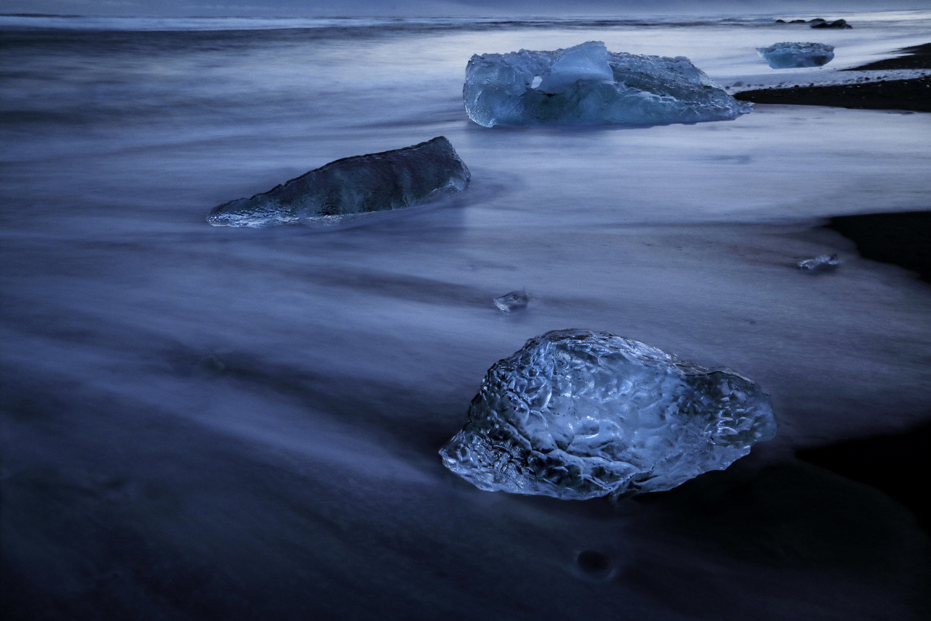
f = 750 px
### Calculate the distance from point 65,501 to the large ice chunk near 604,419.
approx. 1.34 metres

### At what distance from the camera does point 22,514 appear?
approx. 1.80 metres

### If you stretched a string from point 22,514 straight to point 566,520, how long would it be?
approx. 1.31 metres

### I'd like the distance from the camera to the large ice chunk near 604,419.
approx. 1.86 metres

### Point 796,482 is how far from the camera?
approx. 1.89 metres

